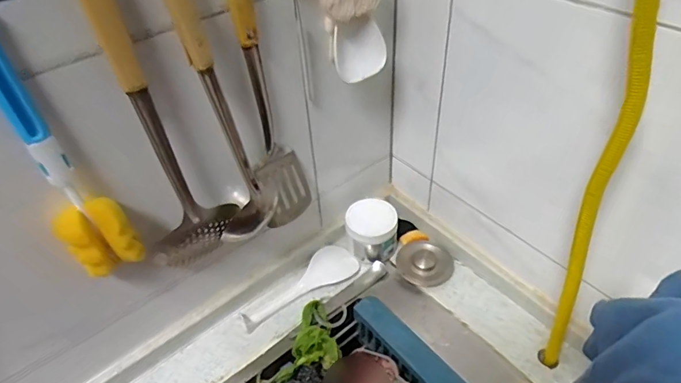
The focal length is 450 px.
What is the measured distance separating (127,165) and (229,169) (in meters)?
0.140

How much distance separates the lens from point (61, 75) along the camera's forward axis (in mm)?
372

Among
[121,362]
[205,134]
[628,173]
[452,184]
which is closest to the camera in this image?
[628,173]

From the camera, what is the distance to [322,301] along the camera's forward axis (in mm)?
663

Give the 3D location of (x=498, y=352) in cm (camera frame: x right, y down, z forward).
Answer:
(21.0, 21.3, 59.4)

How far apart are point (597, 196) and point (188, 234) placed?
0.403 m

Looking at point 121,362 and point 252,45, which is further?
point 121,362

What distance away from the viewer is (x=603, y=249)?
47.2 centimetres

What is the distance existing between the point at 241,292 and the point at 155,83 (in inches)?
13.69

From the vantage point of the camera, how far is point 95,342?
0.529 m

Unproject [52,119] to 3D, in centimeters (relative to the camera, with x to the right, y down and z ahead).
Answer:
(-27.2, -6.8, 42.2)

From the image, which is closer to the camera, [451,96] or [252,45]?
[252,45]

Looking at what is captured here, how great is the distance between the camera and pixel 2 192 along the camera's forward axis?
15.06 inches

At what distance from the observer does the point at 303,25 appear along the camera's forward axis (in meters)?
0.482

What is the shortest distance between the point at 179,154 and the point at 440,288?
0.418 m

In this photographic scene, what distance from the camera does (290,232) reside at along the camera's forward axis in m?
0.679

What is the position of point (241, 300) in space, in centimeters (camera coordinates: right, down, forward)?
(-14.3, 15.9, 65.0)

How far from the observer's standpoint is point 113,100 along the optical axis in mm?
478

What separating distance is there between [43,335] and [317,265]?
0.358 m

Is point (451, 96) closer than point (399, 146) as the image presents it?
Yes

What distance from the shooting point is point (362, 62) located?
0.524 meters

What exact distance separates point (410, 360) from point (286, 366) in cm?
16.8

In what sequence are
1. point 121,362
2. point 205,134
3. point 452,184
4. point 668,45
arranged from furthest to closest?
point 452,184
point 121,362
point 205,134
point 668,45
